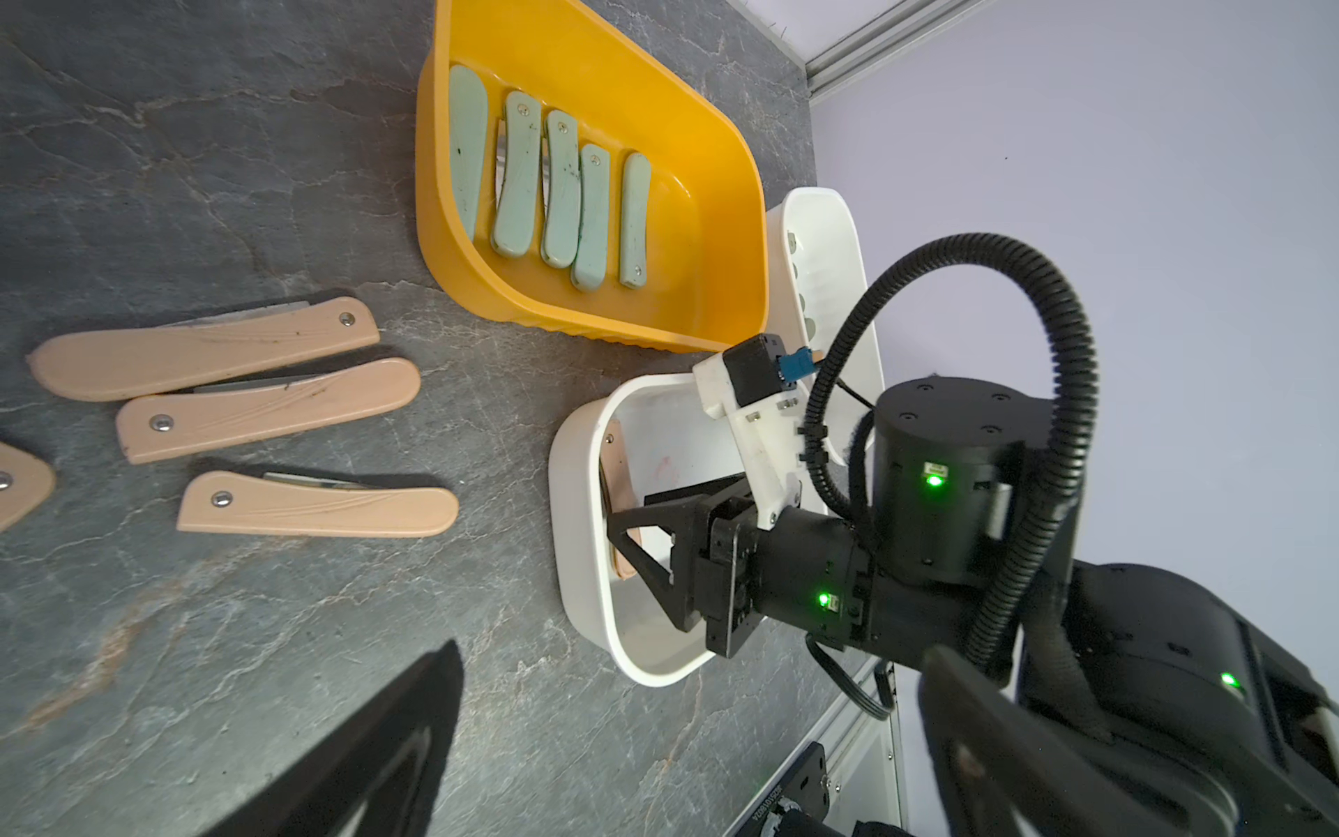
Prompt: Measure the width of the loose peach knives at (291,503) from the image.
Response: 0.8 in

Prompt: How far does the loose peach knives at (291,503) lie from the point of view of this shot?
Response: 7.7 in

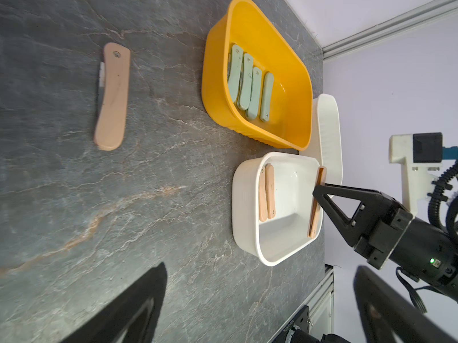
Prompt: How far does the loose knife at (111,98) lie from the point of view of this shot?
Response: 7.3 in

